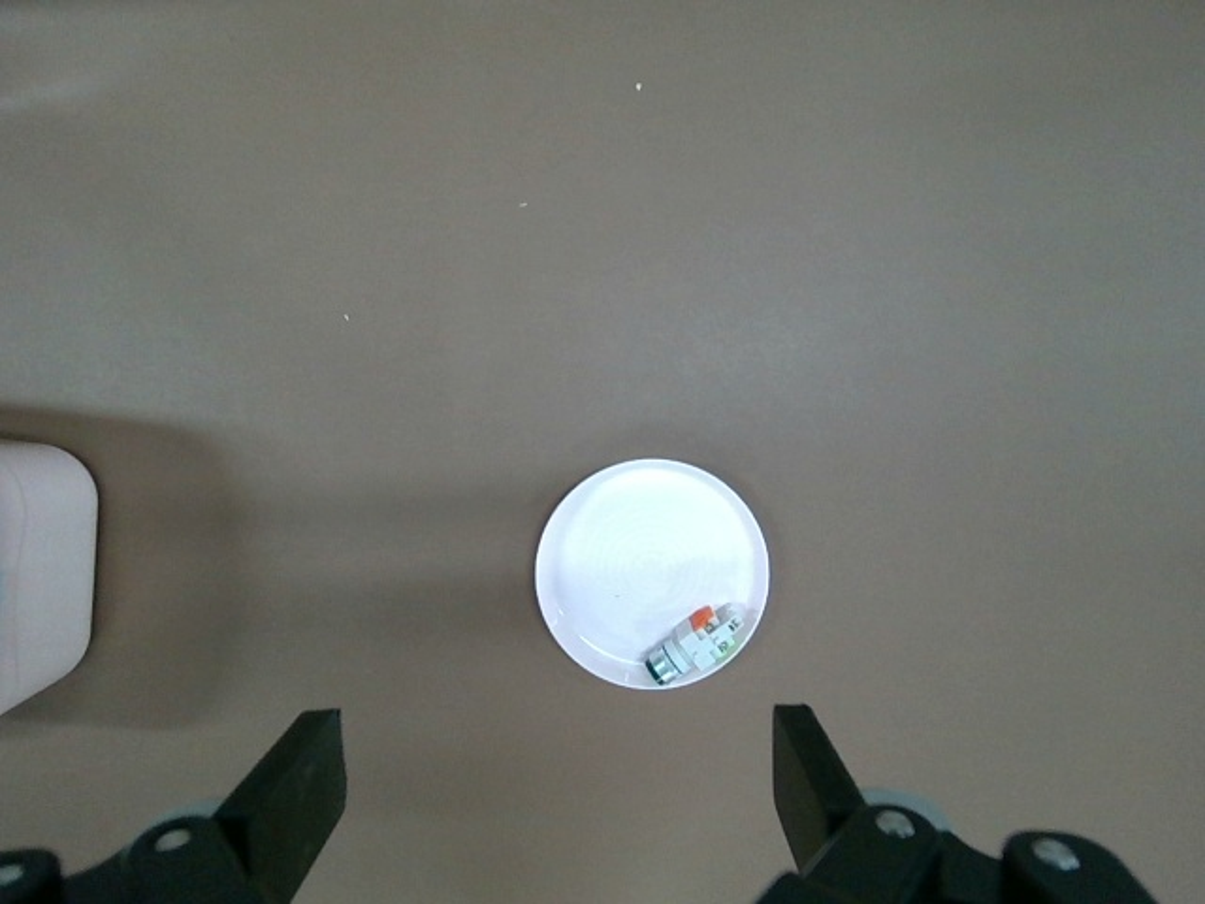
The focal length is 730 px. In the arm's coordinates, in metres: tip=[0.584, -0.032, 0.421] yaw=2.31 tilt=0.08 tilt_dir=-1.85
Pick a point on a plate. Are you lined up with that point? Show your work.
Plate: pixel (622, 567)
Going straight down, the gripper lands at: (609, 502)
Gap right in the picture ≈ 0.010 m
Gap up in the picture ≈ -0.053 m
Picture right, in the arm's axes = (cos(yaw), sin(yaw)) = (cos(2.31), sin(2.31)) = (-0.674, 0.739)
Picture up, in the arm's axes = (-sin(yaw), cos(yaw)) = (-0.739, -0.674)
Move = gap right × picture right + gap up × picture up = 0.010 × (-0.674, 0.739) + (-0.053) × (-0.739, -0.674) = (0.032, 0.043) m
Goal = tip + move = (0.584, -0.032) + (0.032, 0.043) = (0.616, 0.011) m
Distance to move = √(0.032² + 0.043²) = 0.054 m
Lined up (within 0.02 m)? 0.054 ≥ 0.02, so no
